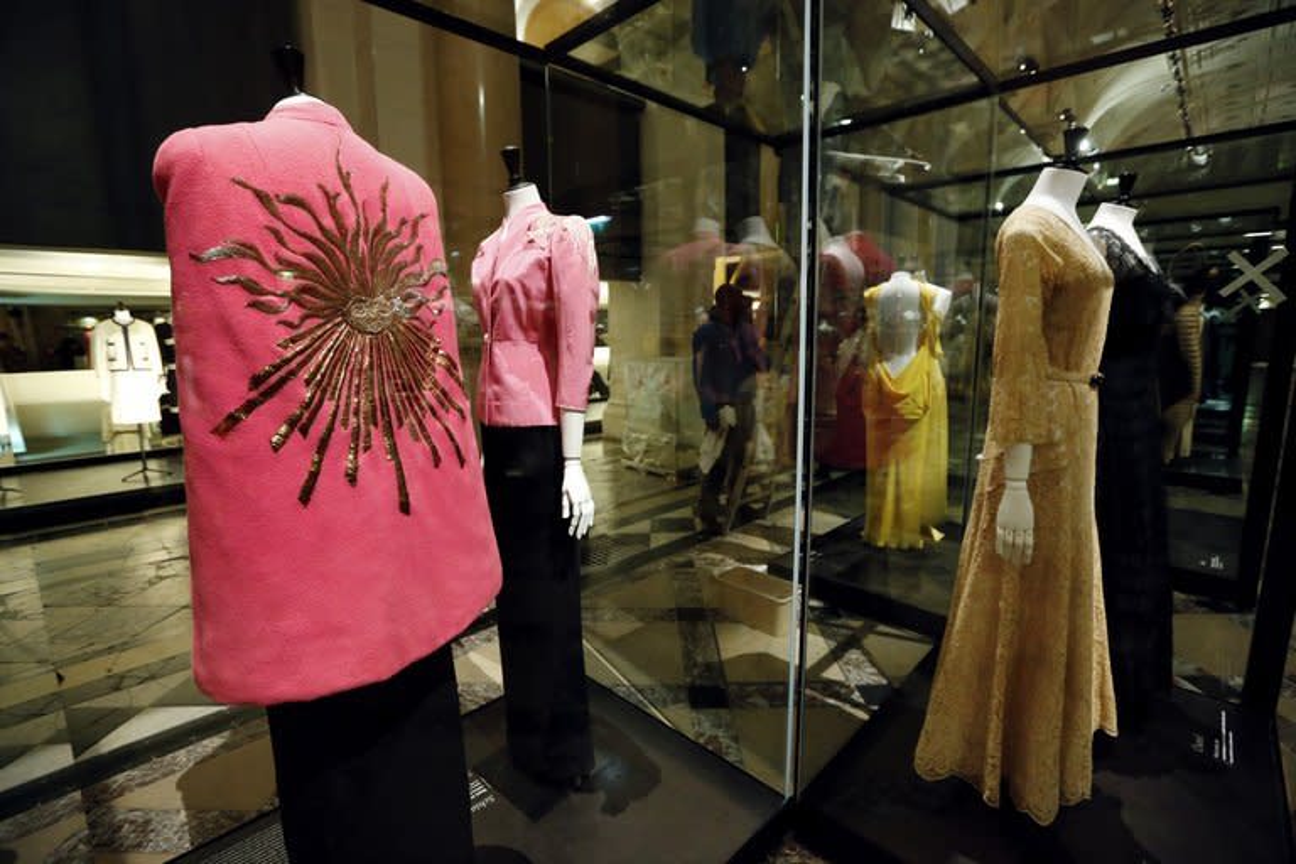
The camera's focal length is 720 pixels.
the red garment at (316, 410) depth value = 1.07 metres
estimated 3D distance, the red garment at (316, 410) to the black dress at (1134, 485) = 2.07 metres
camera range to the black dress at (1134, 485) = 1.99 metres
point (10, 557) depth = 2.00 metres
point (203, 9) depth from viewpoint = 1.77 metres
